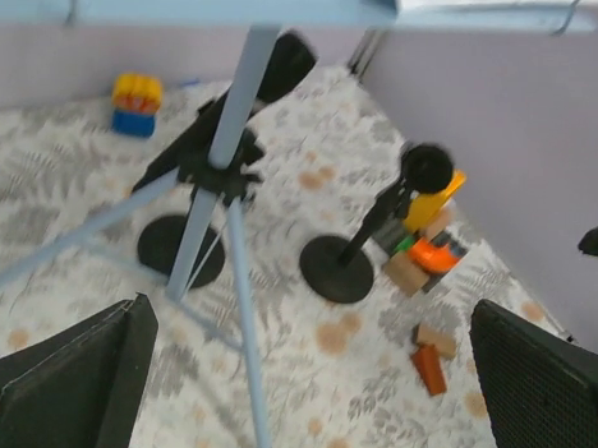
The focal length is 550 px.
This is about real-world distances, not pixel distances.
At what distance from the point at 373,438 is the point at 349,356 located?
0.343 ft

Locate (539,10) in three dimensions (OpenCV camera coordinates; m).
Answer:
(0.155, -0.137, 0.349)

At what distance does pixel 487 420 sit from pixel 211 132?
522 mm

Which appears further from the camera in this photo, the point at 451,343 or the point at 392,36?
the point at 392,36

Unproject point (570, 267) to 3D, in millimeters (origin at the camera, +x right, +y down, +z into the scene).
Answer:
(455, 73, 901)

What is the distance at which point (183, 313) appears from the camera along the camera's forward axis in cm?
65.8

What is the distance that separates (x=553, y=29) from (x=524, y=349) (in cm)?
29.1

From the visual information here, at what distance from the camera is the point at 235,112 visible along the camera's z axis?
0.410 meters

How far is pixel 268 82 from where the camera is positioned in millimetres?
485

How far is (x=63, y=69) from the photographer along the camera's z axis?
29.26 inches

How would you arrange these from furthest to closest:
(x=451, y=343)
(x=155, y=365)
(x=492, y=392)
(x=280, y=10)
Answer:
(x=451, y=343) → (x=155, y=365) → (x=280, y=10) → (x=492, y=392)

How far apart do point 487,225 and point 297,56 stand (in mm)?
645

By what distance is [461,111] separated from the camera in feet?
3.205

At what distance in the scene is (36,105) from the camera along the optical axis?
0.764 metres

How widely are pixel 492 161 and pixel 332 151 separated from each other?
0.286m

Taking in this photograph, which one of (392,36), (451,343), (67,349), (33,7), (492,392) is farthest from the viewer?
(392,36)

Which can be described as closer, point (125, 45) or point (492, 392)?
point (492, 392)

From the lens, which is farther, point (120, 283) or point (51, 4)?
point (120, 283)

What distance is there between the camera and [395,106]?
1089 mm

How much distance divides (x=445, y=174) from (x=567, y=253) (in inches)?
20.20

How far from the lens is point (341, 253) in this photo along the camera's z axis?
0.769 m

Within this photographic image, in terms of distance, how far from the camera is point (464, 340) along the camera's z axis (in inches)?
30.85

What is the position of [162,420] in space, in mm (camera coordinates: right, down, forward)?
(-143, 207, 577)
